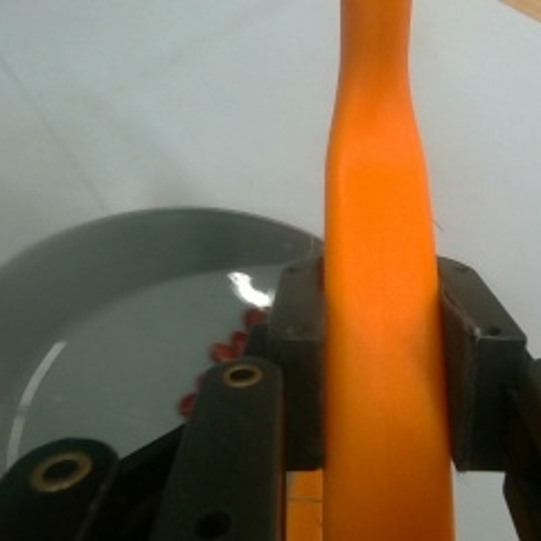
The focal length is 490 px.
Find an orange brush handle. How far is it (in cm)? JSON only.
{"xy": [386, 418], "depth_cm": 8.2}
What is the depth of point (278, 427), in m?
0.061
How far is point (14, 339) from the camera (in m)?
0.193
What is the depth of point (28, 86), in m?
0.305
